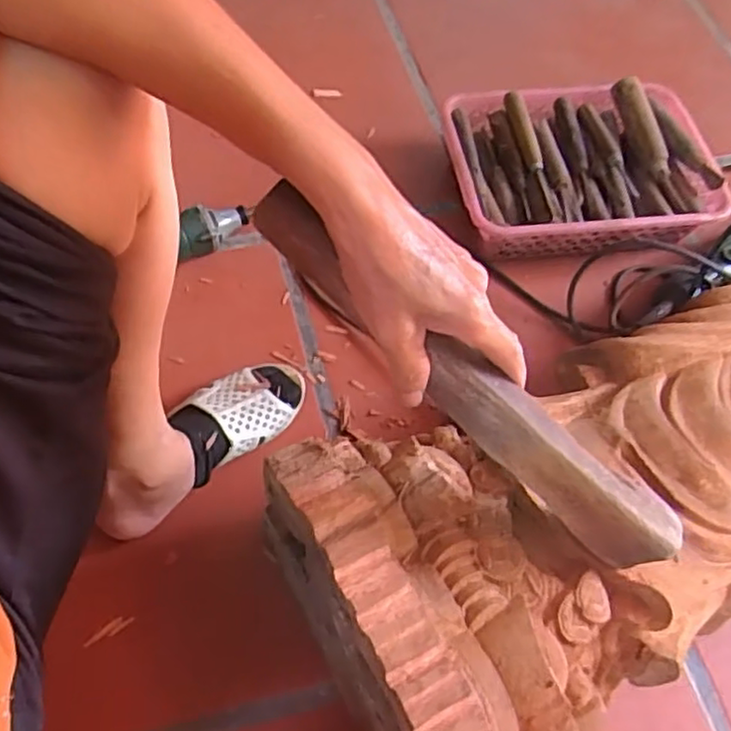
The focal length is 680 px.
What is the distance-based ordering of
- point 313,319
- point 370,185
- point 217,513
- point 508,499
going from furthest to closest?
1. point 313,319
2. point 217,513
3. point 508,499
4. point 370,185

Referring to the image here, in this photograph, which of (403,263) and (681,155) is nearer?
(403,263)

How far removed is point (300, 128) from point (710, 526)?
0.415 m

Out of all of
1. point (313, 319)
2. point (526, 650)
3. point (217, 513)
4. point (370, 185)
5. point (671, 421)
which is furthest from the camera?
point (313, 319)

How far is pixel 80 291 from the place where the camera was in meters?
0.360

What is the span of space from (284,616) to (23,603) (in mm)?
281

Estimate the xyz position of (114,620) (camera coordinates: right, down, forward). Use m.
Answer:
(-0.229, 0.233, 0.605)

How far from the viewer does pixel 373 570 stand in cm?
43.1

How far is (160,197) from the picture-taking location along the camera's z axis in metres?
0.392

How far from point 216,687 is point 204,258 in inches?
18.73

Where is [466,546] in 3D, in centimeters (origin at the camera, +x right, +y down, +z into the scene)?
(6.8, 12.3, 45.8)

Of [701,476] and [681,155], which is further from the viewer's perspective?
[681,155]

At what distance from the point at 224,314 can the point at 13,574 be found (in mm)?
435

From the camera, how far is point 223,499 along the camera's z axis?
0.662 m

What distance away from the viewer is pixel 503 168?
0.858 m

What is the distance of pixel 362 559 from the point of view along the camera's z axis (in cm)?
43.3

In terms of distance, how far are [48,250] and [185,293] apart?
45.5 centimetres

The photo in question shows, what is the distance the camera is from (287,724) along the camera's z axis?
1.895 ft

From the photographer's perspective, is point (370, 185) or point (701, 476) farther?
point (701, 476)

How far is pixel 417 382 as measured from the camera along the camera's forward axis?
383mm

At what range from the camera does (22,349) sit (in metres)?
0.351

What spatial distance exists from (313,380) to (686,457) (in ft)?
1.261

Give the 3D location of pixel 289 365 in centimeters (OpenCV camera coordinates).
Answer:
(-8.4, 0.0, 74.9)
